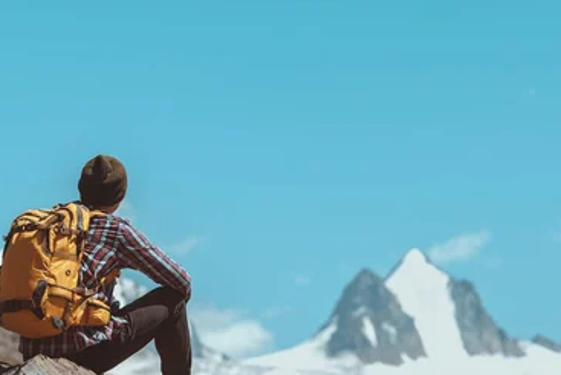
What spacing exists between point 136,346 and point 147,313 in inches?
19.3

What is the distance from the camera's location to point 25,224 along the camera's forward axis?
9308 mm

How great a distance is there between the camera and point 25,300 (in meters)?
9.23

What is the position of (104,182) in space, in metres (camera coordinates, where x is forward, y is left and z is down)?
(10.08, 1.81, -0.04)

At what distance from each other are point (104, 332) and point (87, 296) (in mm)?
614

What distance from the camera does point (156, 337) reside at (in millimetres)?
10604

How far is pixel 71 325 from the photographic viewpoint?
964cm

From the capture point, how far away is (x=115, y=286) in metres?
10.4

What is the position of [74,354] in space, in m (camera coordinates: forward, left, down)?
(10.04, 2.13, 1.72)

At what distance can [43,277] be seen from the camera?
9180 millimetres

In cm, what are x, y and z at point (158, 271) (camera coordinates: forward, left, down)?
(1018, 128, 88)

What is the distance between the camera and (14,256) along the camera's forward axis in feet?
30.4

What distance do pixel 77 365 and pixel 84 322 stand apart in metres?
0.51

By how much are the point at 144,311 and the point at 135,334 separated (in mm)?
268

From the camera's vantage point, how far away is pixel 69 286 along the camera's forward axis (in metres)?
9.31

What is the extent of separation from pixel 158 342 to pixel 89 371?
1009 mm

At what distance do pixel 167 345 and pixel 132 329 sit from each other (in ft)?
2.55

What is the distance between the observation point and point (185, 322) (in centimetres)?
1071
